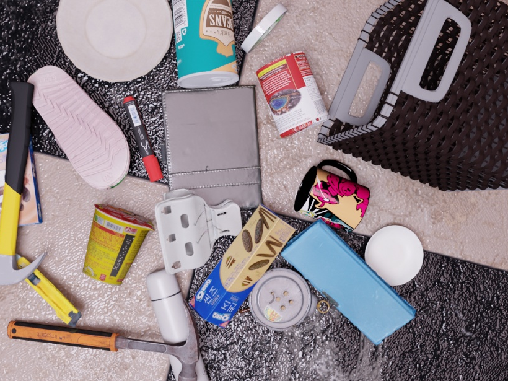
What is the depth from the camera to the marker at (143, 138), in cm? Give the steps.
Edges: (126, 96), (157, 180)
True span across the line of sight ~ 15.1 cm
Span in pixels = sqrt((157 - 126)**2 + (180 - 96)**2) = 90 px
Focal length ~ 570 px
Distance = focal length * true span / span in pixels = 570 * 15.1 / 90 = 95.6 cm
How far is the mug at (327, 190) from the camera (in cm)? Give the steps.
Edges: (302, 180), (368, 204)
True span across the line of sight ~ 11.9 cm
Span in pixels = sqrt((368 - 302)**2 + (204 - 180)**2) = 70 px
Distance = focal length * true span / span in pixels = 570 * 11.9 / 70 = 96.9 cm
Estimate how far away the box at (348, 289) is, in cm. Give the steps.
Edges: (298, 234), (396, 330)
True span across the line of sight ~ 23.2 cm
Span in pixels = sqrt((396 - 298)**2 + (330 - 234)**2) = 137 px
Distance = focal length * true span / span in pixels = 570 * 23.2 / 137 = 96.5 cm
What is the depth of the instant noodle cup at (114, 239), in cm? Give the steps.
Edges: (126, 209), (102, 281)
True span across the line of sight ~ 12.3 cm
Span in pixels = sqrt((126 - 102)**2 + (281 - 209)**2) = 76 px
Distance = focal length * true span / span in pixels = 570 * 12.3 / 76 = 92.2 cm
